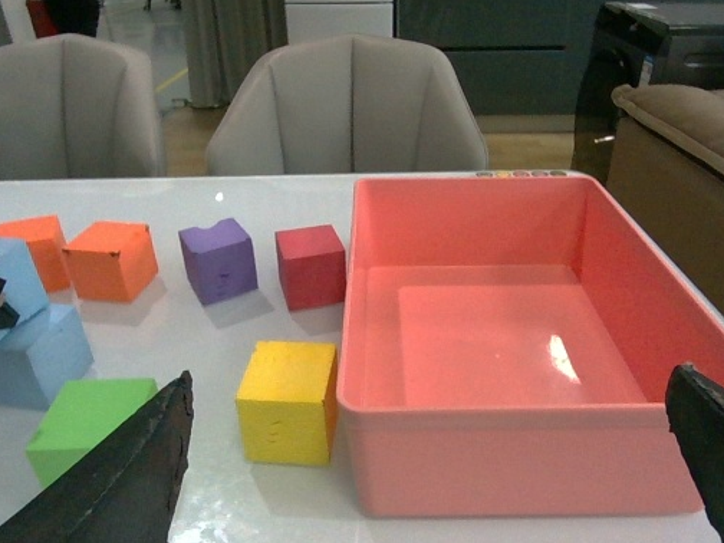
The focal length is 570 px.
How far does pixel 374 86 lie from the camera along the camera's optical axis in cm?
103.1

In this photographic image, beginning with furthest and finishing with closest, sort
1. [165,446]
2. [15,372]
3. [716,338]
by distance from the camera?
1. [15,372]
2. [716,338]
3. [165,446]

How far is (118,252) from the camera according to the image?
563mm

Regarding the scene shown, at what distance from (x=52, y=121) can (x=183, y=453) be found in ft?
3.73

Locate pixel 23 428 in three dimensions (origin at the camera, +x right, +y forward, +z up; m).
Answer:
(-0.266, 0.449, -0.124)

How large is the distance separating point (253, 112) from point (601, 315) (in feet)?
2.28

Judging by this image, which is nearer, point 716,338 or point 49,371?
point 716,338

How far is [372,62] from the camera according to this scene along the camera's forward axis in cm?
102.3

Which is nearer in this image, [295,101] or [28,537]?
[28,537]

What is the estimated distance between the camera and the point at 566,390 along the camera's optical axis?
0.47 m

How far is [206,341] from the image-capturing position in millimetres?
543

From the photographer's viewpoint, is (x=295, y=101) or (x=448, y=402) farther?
(x=295, y=101)

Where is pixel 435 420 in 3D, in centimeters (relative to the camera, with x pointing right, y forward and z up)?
(4.2, 32.4, -8.4)

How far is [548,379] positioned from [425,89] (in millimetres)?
675

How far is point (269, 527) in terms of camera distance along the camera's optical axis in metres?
0.38

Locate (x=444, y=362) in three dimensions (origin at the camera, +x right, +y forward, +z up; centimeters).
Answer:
(7.3, 50.6, -8.0)

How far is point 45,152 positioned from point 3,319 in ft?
2.56

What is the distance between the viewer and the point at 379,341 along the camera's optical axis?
53.3cm

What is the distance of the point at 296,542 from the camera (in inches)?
14.41

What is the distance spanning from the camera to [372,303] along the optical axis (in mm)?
581

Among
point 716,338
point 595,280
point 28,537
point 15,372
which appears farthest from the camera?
point 595,280

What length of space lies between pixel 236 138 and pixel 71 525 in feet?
3.14

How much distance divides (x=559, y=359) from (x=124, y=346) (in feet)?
1.30
